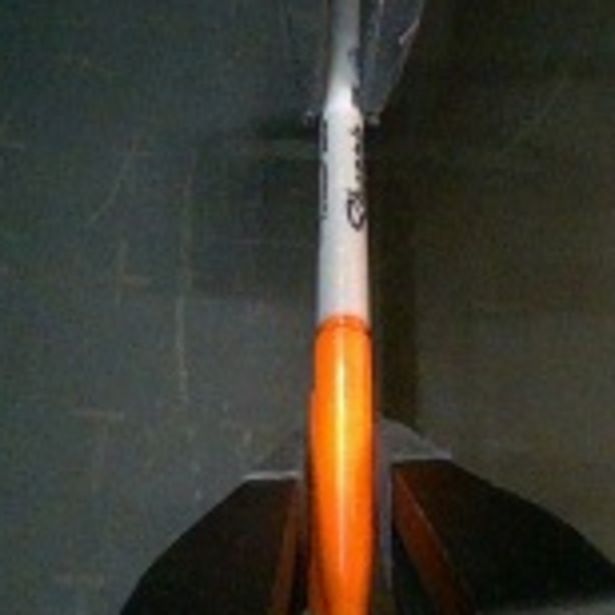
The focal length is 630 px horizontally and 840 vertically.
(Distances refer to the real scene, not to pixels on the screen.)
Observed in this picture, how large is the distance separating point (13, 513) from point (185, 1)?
14.3 centimetres

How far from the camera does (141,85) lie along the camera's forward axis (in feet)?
0.72

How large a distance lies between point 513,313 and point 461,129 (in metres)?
0.05

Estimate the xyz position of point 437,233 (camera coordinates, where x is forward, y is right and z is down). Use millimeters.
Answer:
(211, 44, -18)

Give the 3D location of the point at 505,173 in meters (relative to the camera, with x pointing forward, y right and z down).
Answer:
(0.217, 0.069, -0.035)

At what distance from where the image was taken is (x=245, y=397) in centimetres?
19.2

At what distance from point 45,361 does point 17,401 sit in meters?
0.01

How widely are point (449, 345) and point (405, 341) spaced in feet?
0.05

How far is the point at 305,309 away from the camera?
0.20 meters

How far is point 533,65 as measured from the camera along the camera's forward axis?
229 millimetres

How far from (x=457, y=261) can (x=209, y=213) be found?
83mm

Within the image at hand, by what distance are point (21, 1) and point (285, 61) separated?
9.7 cm

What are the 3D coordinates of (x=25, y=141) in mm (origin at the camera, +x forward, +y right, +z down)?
(215, -95, -42)

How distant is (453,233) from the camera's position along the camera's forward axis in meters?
0.21

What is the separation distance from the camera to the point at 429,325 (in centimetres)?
20.2

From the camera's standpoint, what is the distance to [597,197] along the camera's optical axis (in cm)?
21.5

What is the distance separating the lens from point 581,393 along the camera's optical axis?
196 millimetres

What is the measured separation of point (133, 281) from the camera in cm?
20.2
